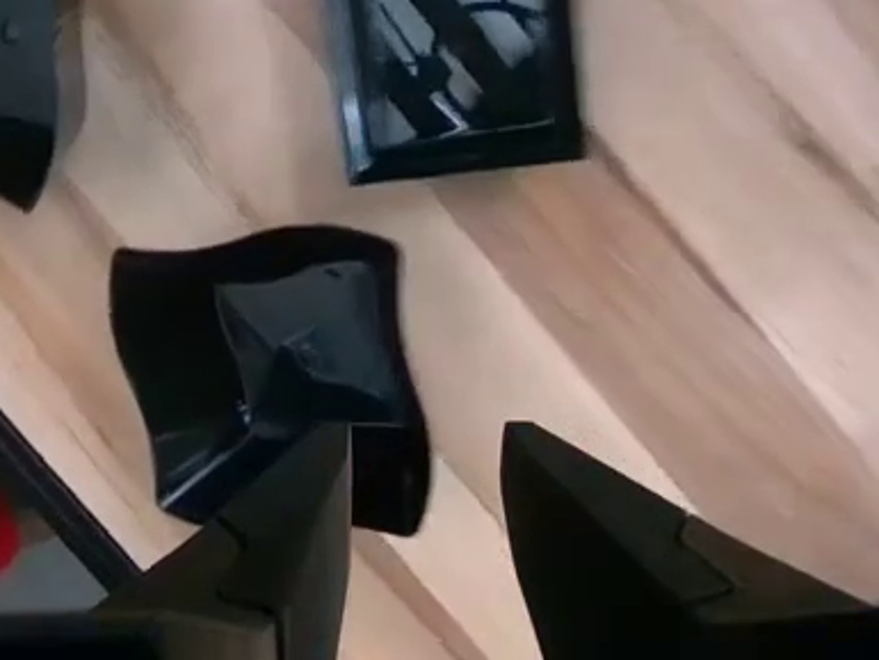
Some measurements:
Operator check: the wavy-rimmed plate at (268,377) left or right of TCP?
I'd say left.
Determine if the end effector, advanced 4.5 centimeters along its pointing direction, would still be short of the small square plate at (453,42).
Yes
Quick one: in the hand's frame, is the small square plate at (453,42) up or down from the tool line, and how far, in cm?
The gripper should go 5.7 centimeters up.
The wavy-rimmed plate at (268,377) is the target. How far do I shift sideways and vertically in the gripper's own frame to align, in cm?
Move 3.9 centimeters left and 3.4 centimeters down.
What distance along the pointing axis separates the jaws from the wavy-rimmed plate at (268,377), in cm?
Roughly 9.9 centimeters.
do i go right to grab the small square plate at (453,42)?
Yes
